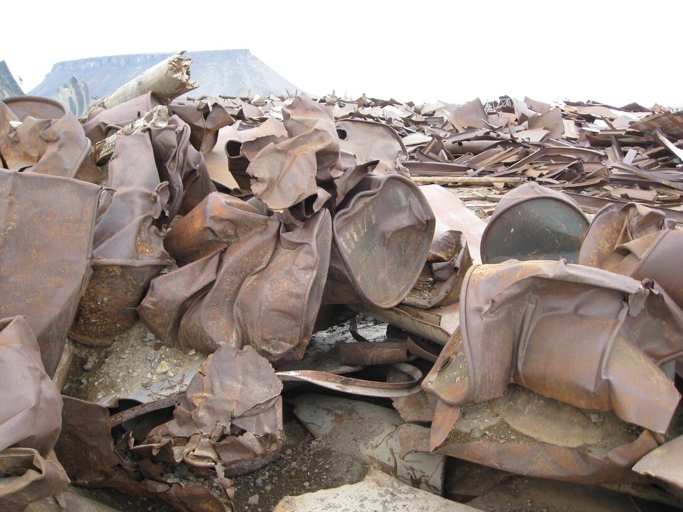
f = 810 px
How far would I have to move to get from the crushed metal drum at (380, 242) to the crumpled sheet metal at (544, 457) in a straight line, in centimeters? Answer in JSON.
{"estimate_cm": 120.9}

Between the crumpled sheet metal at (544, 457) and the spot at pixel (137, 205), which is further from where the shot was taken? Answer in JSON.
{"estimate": "spot at pixel (137, 205)"}

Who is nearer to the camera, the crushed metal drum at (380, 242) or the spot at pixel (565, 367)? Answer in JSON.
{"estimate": "spot at pixel (565, 367)"}

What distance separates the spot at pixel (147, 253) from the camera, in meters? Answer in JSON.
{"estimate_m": 3.535}

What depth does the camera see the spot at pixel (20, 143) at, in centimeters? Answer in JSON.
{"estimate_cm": 376.7}

